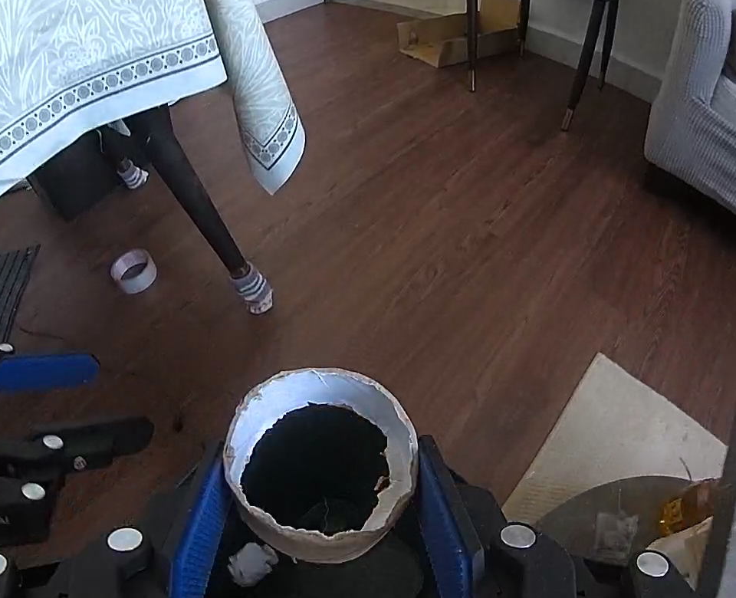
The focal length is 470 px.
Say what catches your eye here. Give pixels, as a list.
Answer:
- torn paper cup (321,475)

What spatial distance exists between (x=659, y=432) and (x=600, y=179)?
62.3 centimetres

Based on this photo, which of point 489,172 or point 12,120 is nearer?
point 12,120

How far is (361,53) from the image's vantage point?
1442 millimetres

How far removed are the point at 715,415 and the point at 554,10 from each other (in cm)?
134.7

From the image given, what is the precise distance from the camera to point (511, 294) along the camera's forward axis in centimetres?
78.5

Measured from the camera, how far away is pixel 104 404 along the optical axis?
66.3cm

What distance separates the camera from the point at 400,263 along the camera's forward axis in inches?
32.81

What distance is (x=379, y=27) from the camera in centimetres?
160.9

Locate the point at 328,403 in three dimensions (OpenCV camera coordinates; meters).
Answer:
(-0.011, 0.030, 0.132)

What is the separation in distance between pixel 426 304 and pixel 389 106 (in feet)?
2.20

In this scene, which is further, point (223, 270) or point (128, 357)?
point (223, 270)

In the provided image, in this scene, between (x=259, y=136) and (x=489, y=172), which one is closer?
(x=259, y=136)

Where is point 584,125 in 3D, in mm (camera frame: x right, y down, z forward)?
(606, -481, 1143)

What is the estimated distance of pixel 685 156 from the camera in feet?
2.61

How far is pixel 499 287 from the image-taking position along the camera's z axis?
79.4 centimetres

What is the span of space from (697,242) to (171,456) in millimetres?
1121

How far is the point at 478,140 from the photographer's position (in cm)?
107.8
